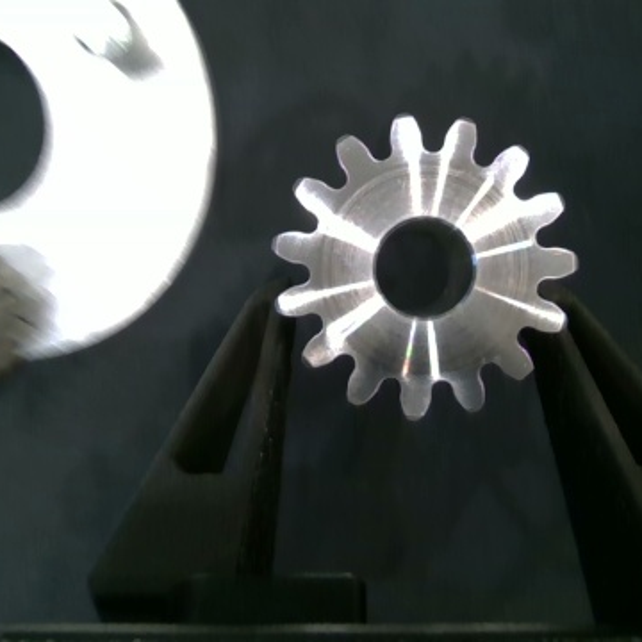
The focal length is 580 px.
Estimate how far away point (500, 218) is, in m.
0.093
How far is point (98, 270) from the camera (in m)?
0.171
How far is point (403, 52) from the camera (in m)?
0.162
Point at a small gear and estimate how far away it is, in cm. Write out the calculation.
Location: (423, 346)
Endpoints: (327, 363), (527, 163)
Size in pixels = sqrt((527 - 327)^2 + (363 - 163)^2) = 283 px
True size: about 4.7 cm
Depth = focal length * true size / size in pixels = 580 * 4.7 / 283 = 9.6 cm
